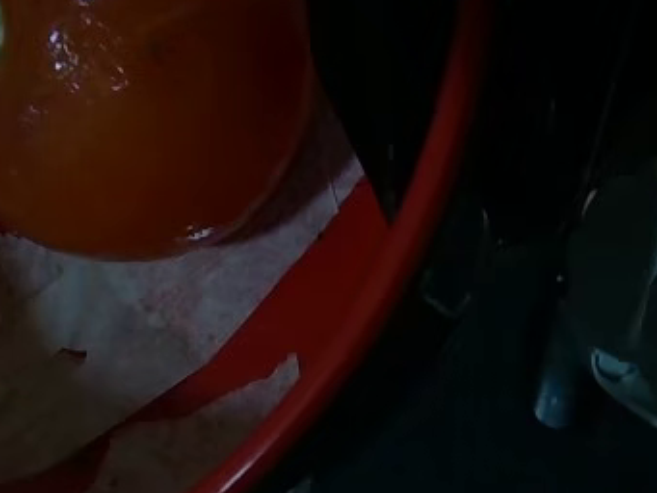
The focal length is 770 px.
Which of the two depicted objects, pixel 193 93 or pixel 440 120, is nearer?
pixel 440 120

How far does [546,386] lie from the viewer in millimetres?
593

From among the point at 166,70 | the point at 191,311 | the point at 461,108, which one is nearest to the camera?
the point at 461,108

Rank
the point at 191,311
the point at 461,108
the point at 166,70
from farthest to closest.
1. the point at 191,311
2. the point at 166,70
3. the point at 461,108

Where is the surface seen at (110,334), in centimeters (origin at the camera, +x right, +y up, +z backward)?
(-4.0, -1.7, -14.4)

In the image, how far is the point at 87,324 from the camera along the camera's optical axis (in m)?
0.146

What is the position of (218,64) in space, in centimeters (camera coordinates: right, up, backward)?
(-1.4, 2.4, -10.7)

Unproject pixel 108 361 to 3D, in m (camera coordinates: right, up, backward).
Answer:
(-0.040, -0.021, -0.143)

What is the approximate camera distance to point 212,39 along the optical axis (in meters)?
0.106

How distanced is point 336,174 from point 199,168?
2.6cm

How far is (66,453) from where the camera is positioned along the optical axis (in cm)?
13.4

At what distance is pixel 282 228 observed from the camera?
132 mm

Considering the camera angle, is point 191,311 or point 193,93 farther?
point 191,311

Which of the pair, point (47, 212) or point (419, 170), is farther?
point (47, 212)

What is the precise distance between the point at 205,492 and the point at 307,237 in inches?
2.63

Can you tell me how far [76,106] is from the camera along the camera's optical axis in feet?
0.351

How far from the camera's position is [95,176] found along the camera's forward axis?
110 millimetres

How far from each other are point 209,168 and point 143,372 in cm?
4.7

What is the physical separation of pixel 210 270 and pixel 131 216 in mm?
26

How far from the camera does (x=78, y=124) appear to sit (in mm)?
108

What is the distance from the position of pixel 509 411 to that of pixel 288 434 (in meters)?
0.561

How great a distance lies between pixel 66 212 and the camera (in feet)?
0.375
